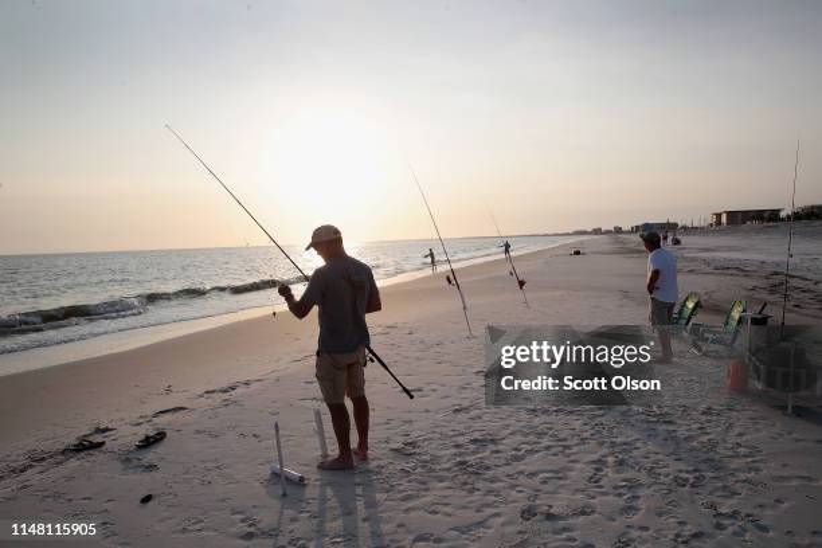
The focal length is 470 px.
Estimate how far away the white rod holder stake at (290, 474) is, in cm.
405.9
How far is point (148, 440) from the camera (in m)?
5.17
